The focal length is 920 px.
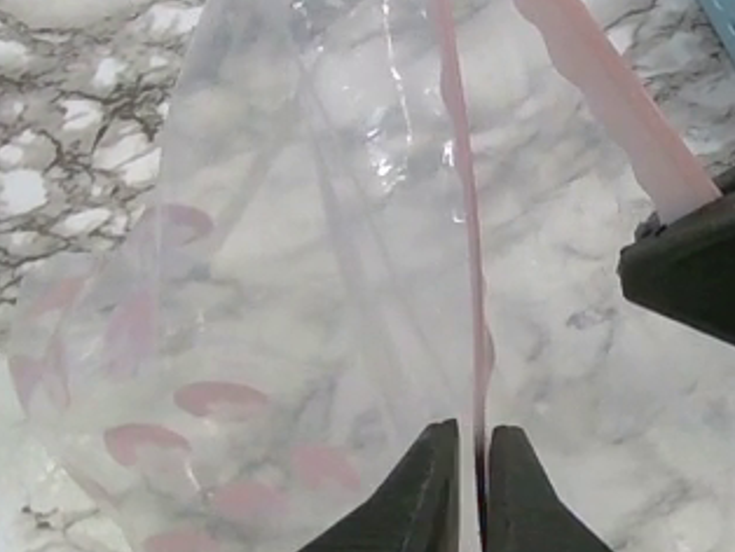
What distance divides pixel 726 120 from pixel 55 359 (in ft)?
1.133

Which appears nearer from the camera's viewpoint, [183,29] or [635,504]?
[635,504]

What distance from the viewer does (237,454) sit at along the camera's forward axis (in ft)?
1.424

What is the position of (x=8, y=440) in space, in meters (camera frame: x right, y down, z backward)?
(-0.160, 0.075, -0.440)

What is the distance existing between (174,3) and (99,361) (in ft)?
0.574

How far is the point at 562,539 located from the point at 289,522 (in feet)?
1.153

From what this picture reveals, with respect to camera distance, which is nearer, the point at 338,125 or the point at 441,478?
the point at 441,478

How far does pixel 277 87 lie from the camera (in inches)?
18.00

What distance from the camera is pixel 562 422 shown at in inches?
17.04

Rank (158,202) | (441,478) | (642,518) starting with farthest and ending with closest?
(158,202) > (642,518) > (441,478)

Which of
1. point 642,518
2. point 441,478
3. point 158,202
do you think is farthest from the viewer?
point 158,202

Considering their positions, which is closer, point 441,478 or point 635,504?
point 441,478

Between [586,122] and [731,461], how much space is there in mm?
184

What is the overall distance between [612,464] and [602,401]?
31mm

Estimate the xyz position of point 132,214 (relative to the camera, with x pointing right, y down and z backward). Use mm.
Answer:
(-108, -28, -453)

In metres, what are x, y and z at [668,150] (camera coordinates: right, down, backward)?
(0.054, -0.023, -0.160)

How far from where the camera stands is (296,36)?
461mm

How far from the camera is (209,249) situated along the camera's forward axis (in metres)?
0.447

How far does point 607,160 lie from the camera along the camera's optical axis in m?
0.451

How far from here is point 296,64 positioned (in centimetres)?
45.9

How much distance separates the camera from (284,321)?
44.1cm

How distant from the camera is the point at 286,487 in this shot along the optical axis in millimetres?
430

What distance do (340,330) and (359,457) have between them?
0.060 m
